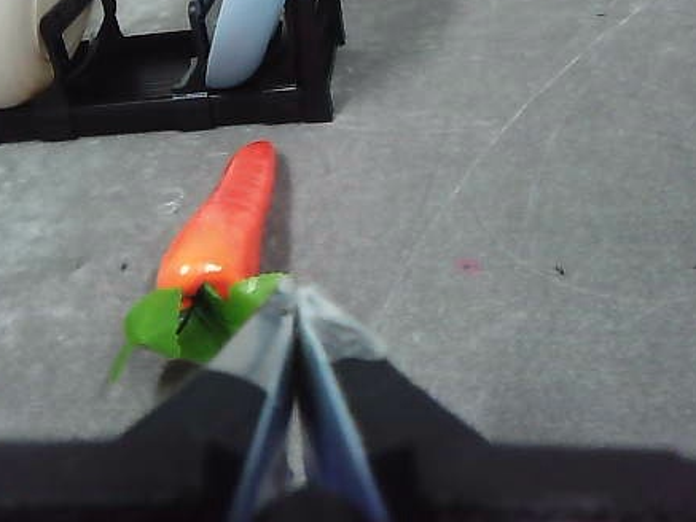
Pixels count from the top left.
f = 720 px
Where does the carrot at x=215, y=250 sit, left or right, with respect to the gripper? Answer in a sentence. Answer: Aligning the TCP with the carrot at x=215, y=250 requires a shift to the left.
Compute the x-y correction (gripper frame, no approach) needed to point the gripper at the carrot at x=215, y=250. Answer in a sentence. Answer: The gripper should go 3.3 centimeters to the left and 6.5 centimeters down.
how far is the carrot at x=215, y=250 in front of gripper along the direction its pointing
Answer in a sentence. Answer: The along-axis distance from the fingertips to the carrot at x=215, y=250 works out to 14.2 centimeters.
